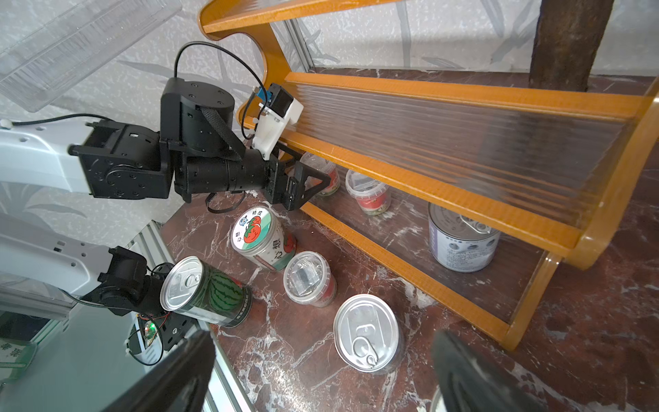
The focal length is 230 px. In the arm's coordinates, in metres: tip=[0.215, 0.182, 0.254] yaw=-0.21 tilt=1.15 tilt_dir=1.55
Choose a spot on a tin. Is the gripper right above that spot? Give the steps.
Tin: at (463, 241)
Spot straight below the gripper: (403, 377)
Error right in the picture ≈ 0.093 m
Error up in the picture ≈ 0.103 m
Picture right, in the arm's axes = (cos(yaw), sin(yaw)) = (cos(-0.21), sin(-0.21)) = (0.978, -0.208)
Picture up, in the arm's axes = (-sin(yaw), cos(yaw)) = (0.208, 0.978)
Move = error right · picture right + error up · picture up = 0.093 · (0.978, -0.208) + 0.103 · (0.208, 0.978) = (0.112, 0.081) m
Target = tip + move = (0.215, 0.182) + (0.112, 0.081) = (0.327, 0.263) m
Length of the move = √(0.112² + 0.081²) = 0.138 m
Lined up (within 0.02 m)? 0.138 ≥ 0.02, so no
